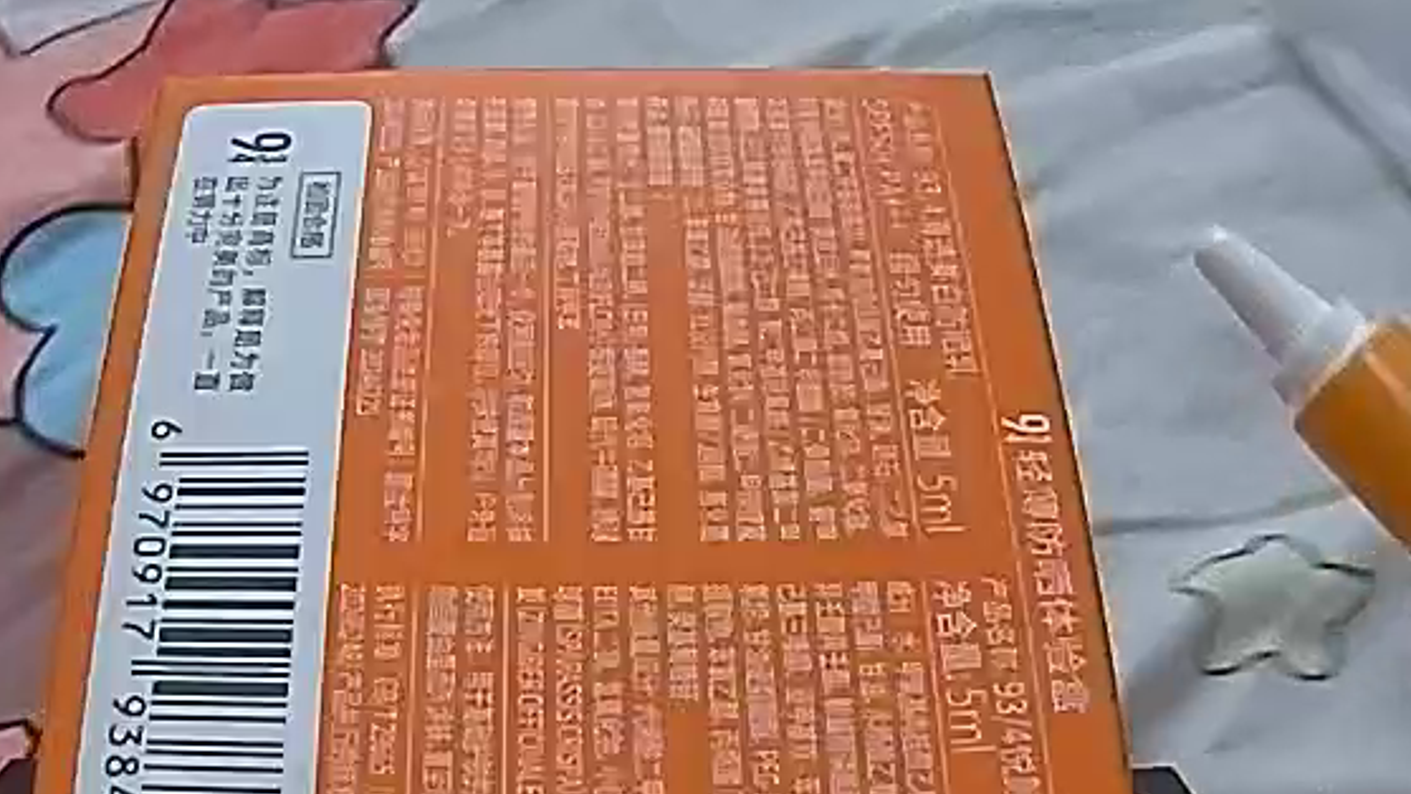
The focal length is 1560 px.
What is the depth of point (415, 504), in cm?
10.9
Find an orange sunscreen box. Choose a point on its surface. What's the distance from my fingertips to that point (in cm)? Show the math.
Where the fingertips would meet: at (587, 788), depth: about 13.1 cm
Orange sunscreen box: at (572, 646), depth: about 10.4 cm
Forward = object depth - fingertip depth = 10.4 - 13.1 = -2.7 cm
Right of the fingertips: about -0.1 cm
Down from the fingertips: about -1.7 cm
Straight-line distance = sqrt(forward^2 + right^2 + down^2) = sqrt((-2.7)^2 + (-0.1)^2 + (-1.7)^2) = 3.2 cm
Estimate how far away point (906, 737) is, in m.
0.100
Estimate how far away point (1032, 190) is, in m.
0.294
